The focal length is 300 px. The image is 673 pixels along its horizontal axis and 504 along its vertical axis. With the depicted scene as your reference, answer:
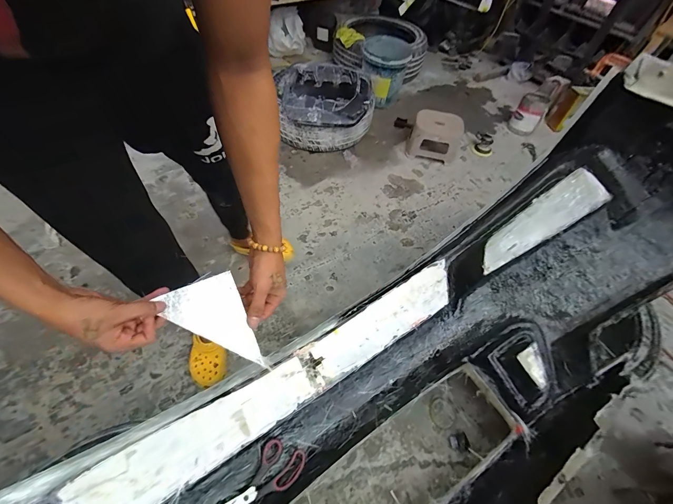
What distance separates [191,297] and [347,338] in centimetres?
39.8

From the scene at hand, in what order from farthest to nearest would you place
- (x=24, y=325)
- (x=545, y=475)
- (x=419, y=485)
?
(x=24, y=325)
(x=419, y=485)
(x=545, y=475)

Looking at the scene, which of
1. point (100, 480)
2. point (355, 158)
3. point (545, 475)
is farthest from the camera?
point (355, 158)

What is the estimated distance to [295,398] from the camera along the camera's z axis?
63.3 centimetres

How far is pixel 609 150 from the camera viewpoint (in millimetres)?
742

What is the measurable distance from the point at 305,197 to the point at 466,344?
3.151 ft

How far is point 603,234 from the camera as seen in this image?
755 millimetres

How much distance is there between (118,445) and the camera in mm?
558

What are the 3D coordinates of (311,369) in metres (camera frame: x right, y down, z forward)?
(-0.058, 0.271, 0.683)

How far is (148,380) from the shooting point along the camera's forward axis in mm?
919

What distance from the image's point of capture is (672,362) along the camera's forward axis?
3.533 ft

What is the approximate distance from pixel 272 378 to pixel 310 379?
0.283ft

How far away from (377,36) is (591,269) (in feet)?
6.163

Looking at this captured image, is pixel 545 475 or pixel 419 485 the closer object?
pixel 545 475

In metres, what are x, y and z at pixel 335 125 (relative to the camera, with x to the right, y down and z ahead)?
(-0.006, -0.623, 1.455)

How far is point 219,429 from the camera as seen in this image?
57.9 centimetres

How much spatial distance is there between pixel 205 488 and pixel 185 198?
1158 mm

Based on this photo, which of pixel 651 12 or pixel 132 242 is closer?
pixel 132 242

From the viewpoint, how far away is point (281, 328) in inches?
41.10

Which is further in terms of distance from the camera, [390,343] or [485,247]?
[485,247]

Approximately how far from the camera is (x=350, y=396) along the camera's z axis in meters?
0.722

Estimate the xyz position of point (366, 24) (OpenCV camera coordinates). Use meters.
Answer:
(0.203, -1.554, 2.019)

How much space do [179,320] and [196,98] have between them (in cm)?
40.4
